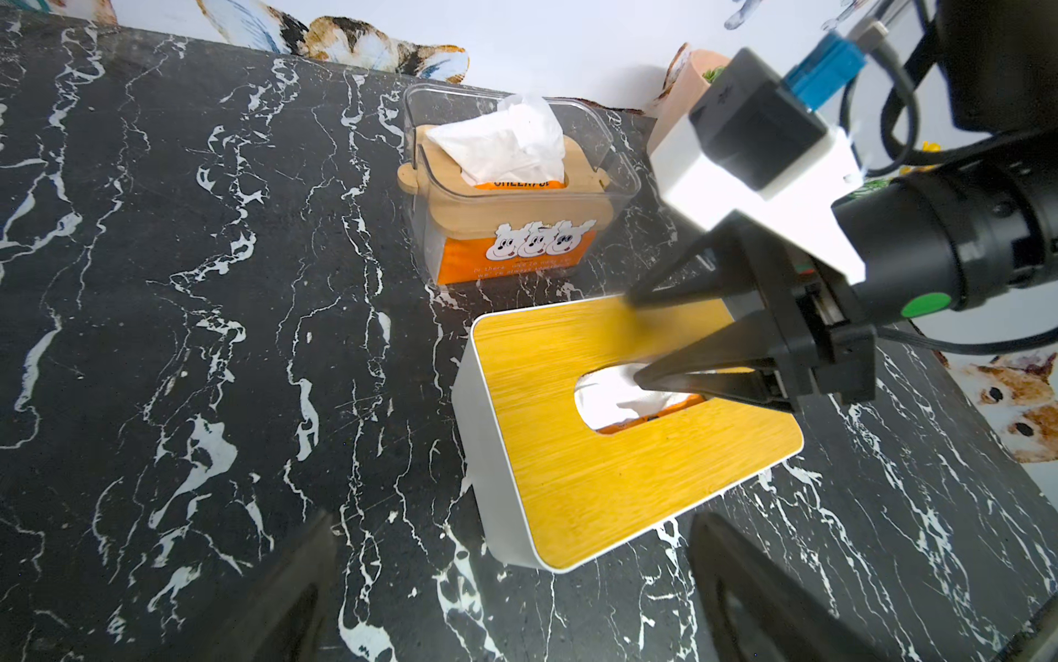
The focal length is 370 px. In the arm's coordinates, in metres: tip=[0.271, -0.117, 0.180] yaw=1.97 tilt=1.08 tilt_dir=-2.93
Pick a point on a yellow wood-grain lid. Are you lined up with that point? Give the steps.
Yellow wood-grain lid: at (601, 459)
Where the gripper would land, going straight down: (430, 560)
Gap right in the picture ≈ 0.071 m
Gap up in the picture ≈ 0.040 m
Picture right, in the arm's axes = (cos(yaw), sin(yaw)) = (cos(1.97), sin(1.97)) = (-0.389, 0.921)
Picture up, in the arm's axes = (-sin(yaw), cos(yaw)) = (-0.921, -0.389)
Move = gap right · picture right + gap up · picture up = 0.071 · (-0.389, 0.921) + 0.040 · (-0.921, -0.389) = (-0.064, 0.050) m
New position = tip + move = (0.271, -0.117) + (-0.064, 0.050) = (0.207, -0.067) m
Length of the move = √((-0.064)² + 0.050²) = 0.081 m
Lined up (within 0.02 m)? 0.081 ≥ 0.02, so no
